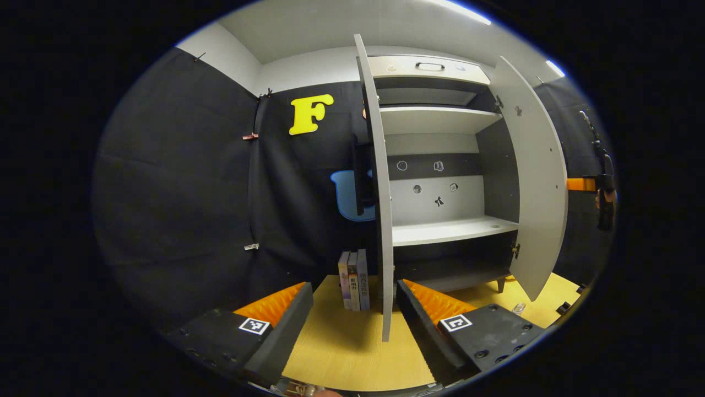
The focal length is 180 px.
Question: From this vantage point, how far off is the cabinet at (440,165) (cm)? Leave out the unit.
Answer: 69.9

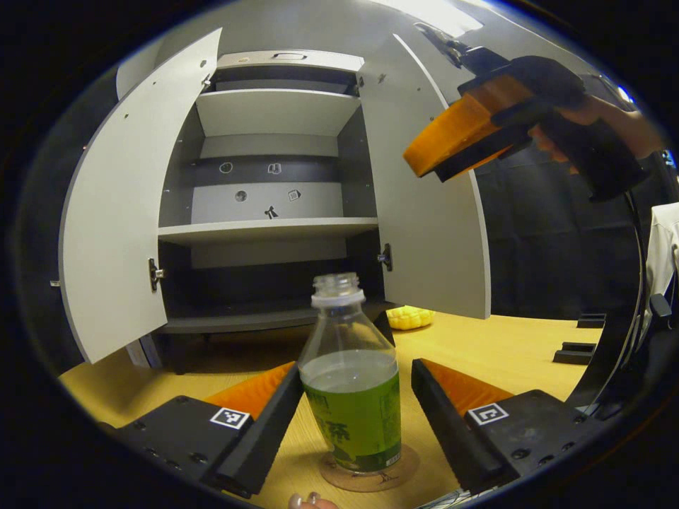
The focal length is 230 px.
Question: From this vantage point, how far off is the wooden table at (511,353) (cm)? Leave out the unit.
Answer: 34.0

